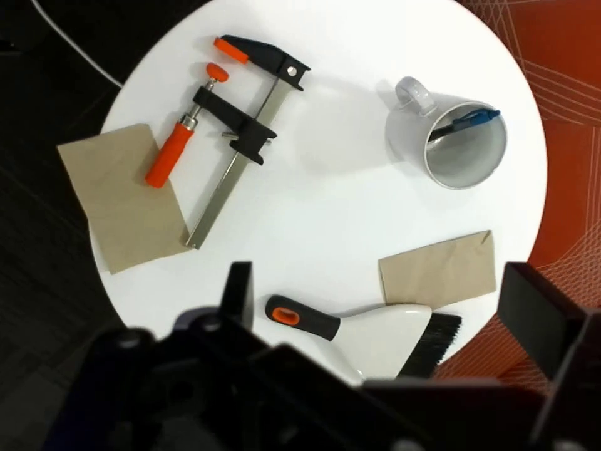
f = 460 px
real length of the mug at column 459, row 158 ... 135 millimetres
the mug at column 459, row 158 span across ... 91 millimetres
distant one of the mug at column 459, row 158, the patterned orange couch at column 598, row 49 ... the patterned orange couch
